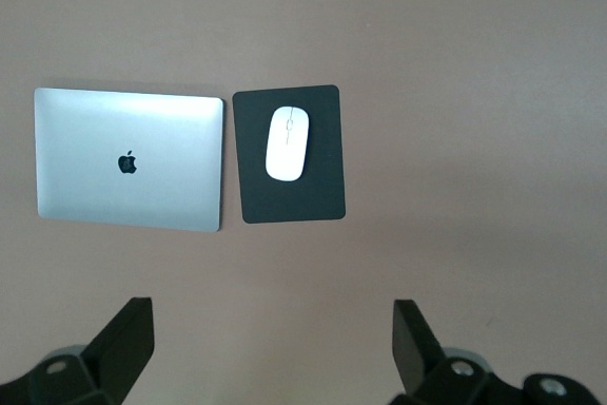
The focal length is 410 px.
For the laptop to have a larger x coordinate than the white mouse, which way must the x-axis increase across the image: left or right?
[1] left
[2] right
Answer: [1]
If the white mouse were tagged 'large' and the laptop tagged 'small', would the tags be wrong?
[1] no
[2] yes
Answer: [2]
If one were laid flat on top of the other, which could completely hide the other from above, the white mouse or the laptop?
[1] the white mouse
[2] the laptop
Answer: [2]
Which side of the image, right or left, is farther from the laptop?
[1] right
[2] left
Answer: [1]
